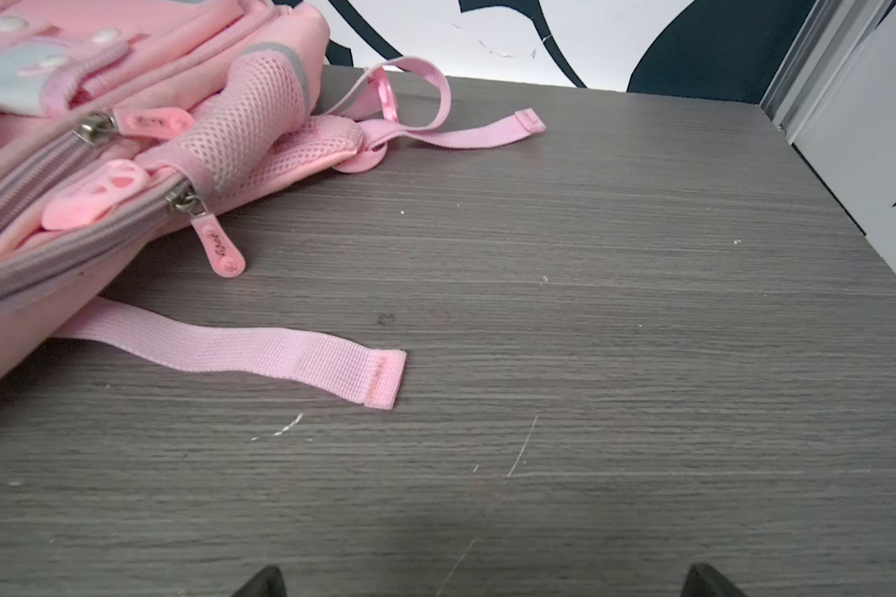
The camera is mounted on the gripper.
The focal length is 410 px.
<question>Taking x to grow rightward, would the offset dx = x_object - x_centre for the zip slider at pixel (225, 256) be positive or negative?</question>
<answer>negative</answer>
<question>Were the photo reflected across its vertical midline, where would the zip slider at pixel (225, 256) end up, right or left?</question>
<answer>right</answer>
